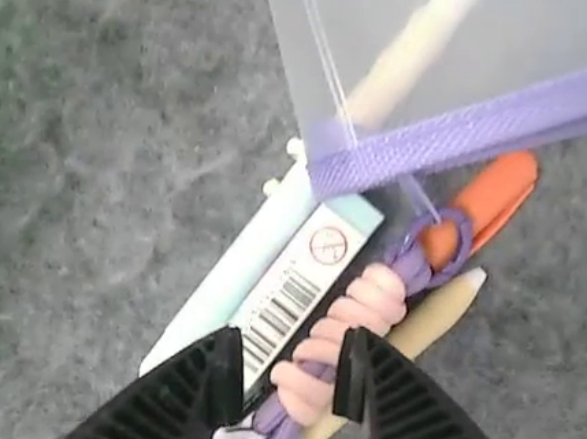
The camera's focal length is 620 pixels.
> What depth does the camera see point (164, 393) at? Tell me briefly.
The camera is 107 millimeters from point (164, 393).
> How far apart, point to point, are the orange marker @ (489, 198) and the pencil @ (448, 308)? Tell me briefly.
Just about 33 millimeters.
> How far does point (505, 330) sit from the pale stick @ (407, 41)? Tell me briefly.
Estimated: 88 millimeters.
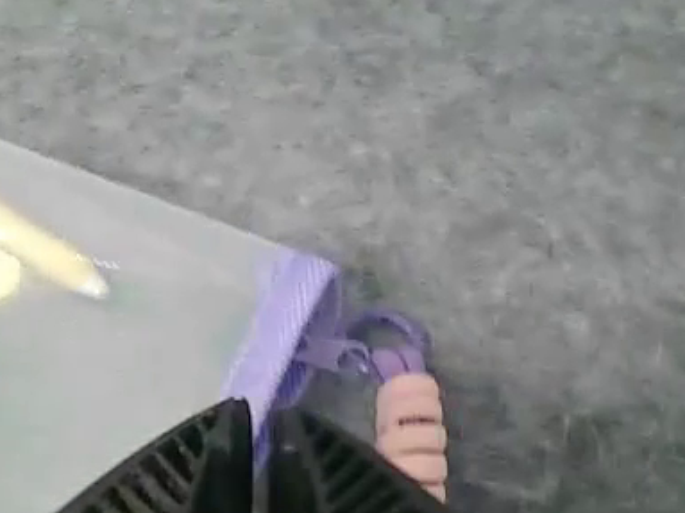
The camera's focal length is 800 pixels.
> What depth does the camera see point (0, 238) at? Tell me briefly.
The camera is 216 millimeters from point (0, 238).
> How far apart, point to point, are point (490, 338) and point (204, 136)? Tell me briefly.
Just about 106 millimeters.
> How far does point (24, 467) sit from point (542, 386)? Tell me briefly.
Estimated: 127 millimeters.
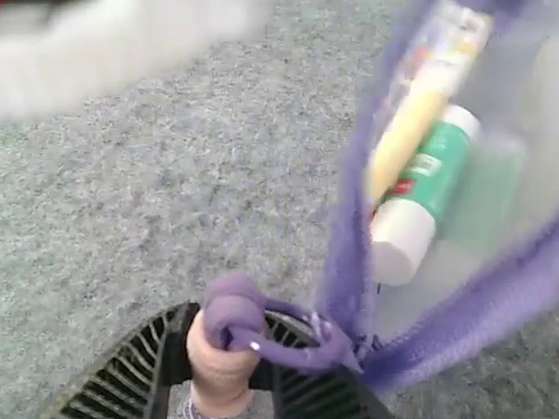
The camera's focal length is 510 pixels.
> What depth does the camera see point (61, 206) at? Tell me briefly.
The camera is 316 millimeters from point (61, 206).
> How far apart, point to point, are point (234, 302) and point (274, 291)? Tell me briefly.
Just about 156 millimeters.
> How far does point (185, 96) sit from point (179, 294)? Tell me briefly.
Estimated: 167 millimeters.
